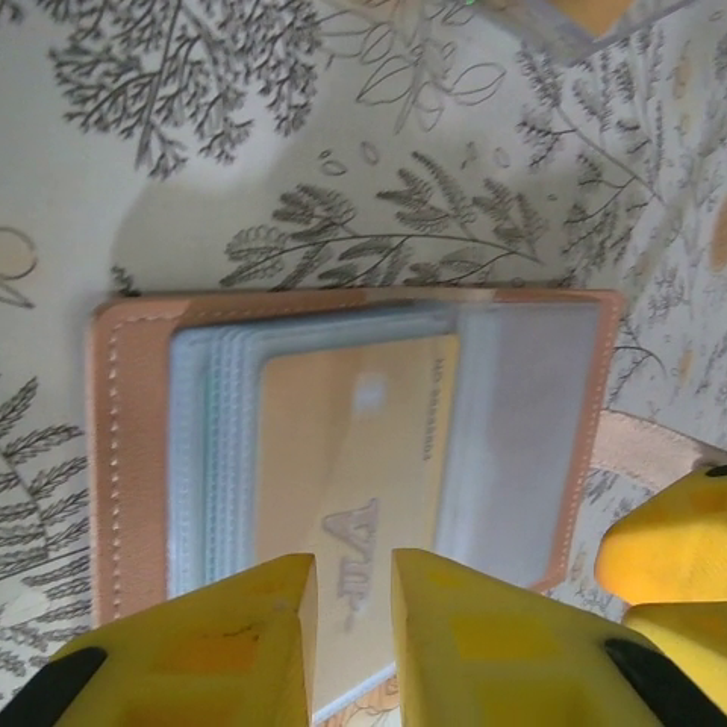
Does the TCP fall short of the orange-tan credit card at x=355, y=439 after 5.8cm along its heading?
No.
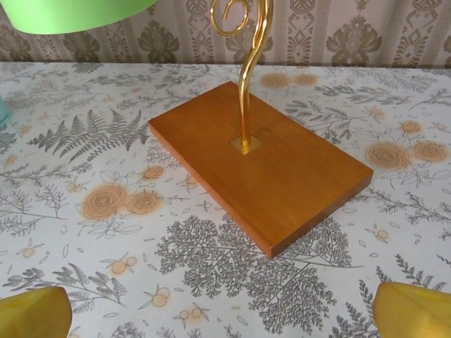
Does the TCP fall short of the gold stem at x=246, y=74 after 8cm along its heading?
Yes.
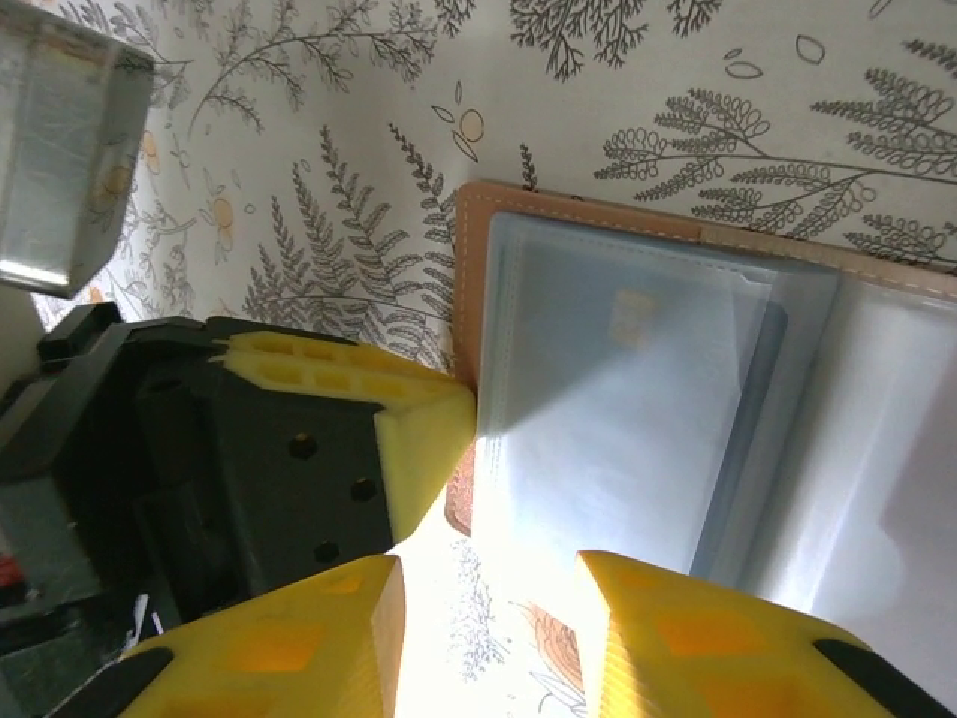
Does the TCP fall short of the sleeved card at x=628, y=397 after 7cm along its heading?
No.
